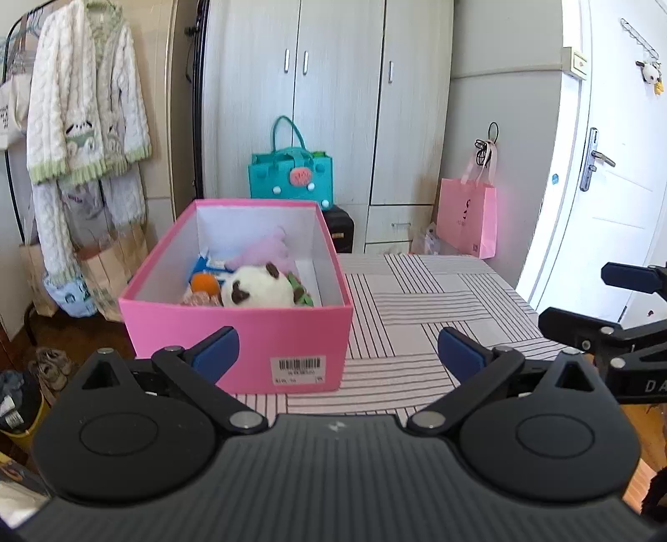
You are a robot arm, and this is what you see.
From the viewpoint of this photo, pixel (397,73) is 108.3 centimeters away.
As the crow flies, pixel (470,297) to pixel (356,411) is 29.1 centimeters.
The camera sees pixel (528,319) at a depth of 41.4 centimeters.
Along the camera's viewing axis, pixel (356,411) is 26.9 centimeters out.
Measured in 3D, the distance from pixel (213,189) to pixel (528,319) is 109.3 centimeters.
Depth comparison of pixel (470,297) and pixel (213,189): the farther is pixel (213,189).
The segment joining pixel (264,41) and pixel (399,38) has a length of 53.7 centimeters.
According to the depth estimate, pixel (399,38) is 101.1 centimeters from the camera.
